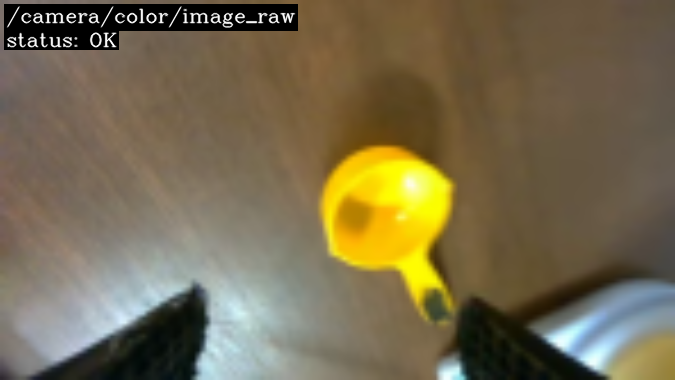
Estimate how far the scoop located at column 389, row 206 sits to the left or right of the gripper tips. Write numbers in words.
Thirty-one millimetres right.
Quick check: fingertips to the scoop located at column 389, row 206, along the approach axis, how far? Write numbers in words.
One hundred six millimetres.
